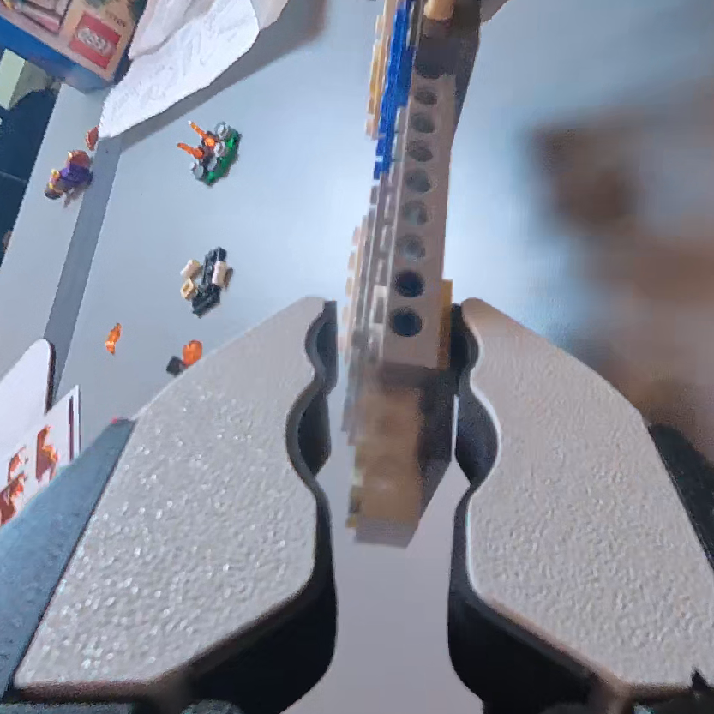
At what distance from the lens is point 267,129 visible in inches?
13.13

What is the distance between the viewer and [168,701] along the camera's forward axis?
0.06 meters

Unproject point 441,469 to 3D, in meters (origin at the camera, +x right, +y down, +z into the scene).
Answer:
(0.014, 0.018, 0.112)

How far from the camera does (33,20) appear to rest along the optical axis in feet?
1.67

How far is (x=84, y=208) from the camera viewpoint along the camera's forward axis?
1.622 ft

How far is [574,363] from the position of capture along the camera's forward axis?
0.344ft

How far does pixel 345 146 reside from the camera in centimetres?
28.0

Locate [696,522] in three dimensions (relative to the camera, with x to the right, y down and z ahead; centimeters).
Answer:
(4.0, 1.9, 7.8)

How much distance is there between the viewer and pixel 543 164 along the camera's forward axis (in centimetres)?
19.9

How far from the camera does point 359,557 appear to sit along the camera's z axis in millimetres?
199

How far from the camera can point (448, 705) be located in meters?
0.16
